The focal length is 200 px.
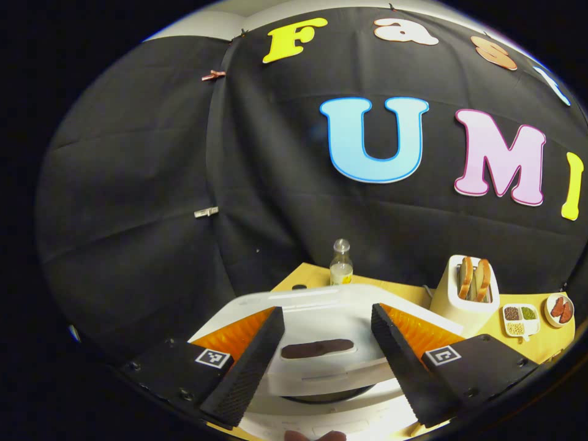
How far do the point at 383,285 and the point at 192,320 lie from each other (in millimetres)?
860

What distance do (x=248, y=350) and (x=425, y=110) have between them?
64.6 cm

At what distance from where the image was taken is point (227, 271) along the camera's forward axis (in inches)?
35.09

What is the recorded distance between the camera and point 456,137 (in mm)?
356

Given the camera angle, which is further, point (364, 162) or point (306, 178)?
point (306, 178)

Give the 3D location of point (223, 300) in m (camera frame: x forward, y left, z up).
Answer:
(0.879, 0.369, -0.452)

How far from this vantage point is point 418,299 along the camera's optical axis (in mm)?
432

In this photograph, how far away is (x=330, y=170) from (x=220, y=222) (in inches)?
20.82

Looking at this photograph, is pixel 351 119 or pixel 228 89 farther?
pixel 228 89

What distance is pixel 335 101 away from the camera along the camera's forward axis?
0.485 meters

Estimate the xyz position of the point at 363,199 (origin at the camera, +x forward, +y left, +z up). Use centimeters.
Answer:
(55.2, -20.5, 7.0)

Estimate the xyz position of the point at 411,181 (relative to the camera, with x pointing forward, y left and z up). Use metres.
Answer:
(0.466, -0.325, 0.127)

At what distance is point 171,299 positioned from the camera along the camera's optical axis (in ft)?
2.197

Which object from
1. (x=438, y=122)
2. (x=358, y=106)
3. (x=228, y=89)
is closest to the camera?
(x=438, y=122)

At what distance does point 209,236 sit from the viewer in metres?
0.805

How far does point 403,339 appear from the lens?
0.080 metres

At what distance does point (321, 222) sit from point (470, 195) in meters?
0.486

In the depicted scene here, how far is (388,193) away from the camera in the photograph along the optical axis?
1.673 ft

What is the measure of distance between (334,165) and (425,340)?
555 millimetres

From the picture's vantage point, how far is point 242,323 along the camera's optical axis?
12.1 centimetres

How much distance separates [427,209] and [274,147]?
53.9 cm

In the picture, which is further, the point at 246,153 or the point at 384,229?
the point at 246,153

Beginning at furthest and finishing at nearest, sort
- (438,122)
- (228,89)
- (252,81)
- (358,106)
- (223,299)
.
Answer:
(223,299)
(228,89)
(252,81)
(358,106)
(438,122)
